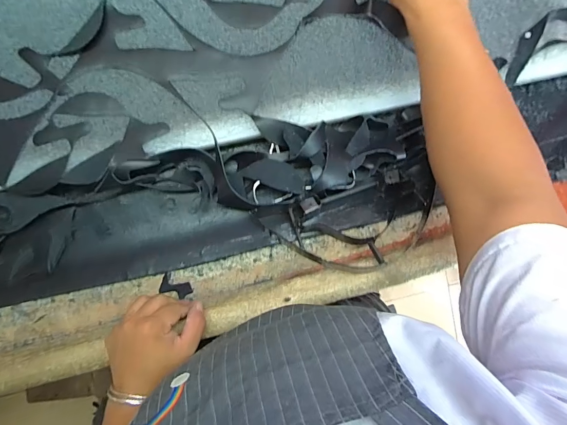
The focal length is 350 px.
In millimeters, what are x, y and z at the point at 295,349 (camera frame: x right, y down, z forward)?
(9, 105, 272)

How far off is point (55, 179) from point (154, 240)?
13.4 centimetres

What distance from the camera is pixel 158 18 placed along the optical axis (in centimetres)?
42.1

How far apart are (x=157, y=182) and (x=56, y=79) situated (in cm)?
16.0

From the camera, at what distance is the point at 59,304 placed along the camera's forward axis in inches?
17.49

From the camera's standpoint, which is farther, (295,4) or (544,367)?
(295,4)

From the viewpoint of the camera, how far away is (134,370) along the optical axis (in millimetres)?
368

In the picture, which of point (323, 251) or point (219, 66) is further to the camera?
point (323, 251)

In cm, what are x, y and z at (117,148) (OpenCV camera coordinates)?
(-19.4, -7.5, 41.5)

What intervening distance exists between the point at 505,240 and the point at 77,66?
47.8cm

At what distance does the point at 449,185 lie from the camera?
35.9 centimetres

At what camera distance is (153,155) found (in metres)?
0.428

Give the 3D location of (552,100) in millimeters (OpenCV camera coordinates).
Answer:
(391, -163, 515)

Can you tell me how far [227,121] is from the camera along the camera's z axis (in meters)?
0.438

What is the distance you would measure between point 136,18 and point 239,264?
32.4cm

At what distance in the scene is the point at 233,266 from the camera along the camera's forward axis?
0.469 metres

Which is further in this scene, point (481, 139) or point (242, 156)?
point (242, 156)

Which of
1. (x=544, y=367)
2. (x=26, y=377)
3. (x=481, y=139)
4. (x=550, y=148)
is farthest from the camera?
(x=550, y=148)

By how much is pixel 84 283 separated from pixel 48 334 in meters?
0.078

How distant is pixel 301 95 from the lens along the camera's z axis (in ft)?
1.461

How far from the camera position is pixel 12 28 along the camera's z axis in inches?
15.89

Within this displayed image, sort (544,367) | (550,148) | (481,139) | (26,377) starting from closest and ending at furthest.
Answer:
(544,367) → (481,139) → (26,377) → (550,148)

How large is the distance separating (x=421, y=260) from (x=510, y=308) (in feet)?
0.708
